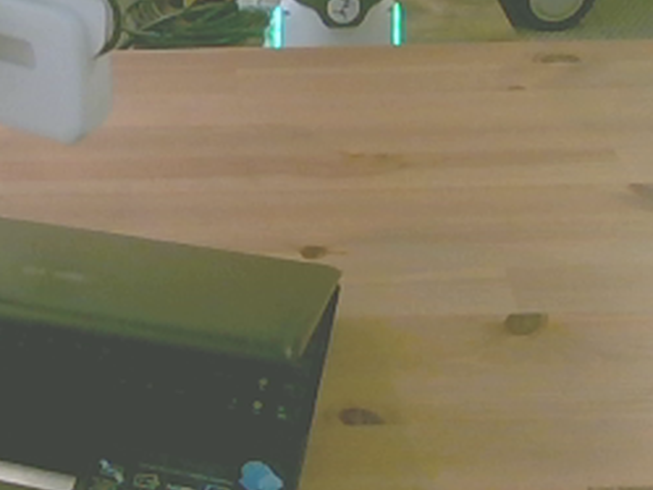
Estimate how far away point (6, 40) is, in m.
0.519
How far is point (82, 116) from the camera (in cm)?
52.0
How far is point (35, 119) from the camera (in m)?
0.528
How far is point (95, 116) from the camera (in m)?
0.535
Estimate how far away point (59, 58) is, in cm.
50.7
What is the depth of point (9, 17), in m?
0.509
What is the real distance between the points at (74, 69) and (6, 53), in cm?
4.0
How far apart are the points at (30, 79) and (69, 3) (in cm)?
4.5
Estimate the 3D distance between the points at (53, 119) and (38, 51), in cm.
3.7
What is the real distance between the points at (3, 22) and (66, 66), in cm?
3.9
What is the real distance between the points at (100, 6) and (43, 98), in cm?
5.7
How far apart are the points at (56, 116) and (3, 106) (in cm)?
3.1
